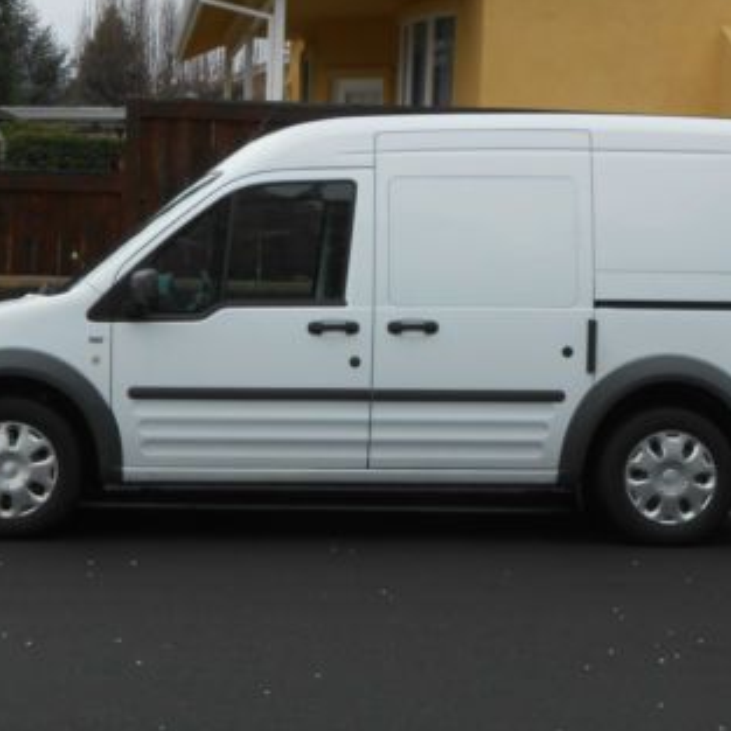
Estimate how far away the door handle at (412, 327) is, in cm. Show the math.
Edge pixels: (386, 327), (439, 327)
Real size ≈ 26.8 cm
Apparent size = 439 - 386 = 53 px
Focal length ≈ 1590 px
Distance from the camera = focal length × real size / apparent size = 1590 × 26.8 / 53 = 804.0 cm
